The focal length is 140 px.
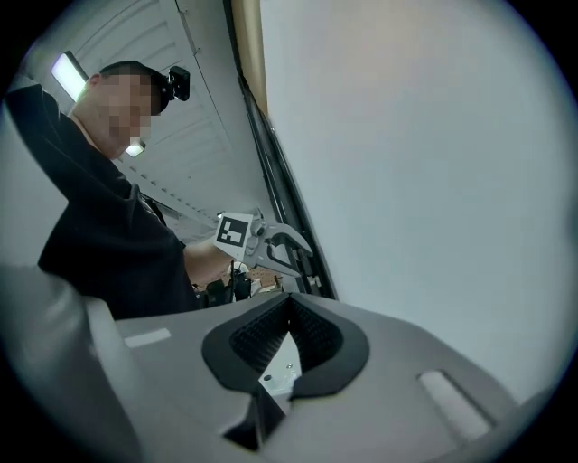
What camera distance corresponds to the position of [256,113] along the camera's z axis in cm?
58.7

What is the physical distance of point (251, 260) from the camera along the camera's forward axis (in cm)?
26.0

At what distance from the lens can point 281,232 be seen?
283 millimetres

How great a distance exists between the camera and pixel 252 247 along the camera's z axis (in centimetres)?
25.7

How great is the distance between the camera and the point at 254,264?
10.29 inches

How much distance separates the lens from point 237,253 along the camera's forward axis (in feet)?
0.796

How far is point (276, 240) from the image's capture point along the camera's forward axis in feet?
0.983
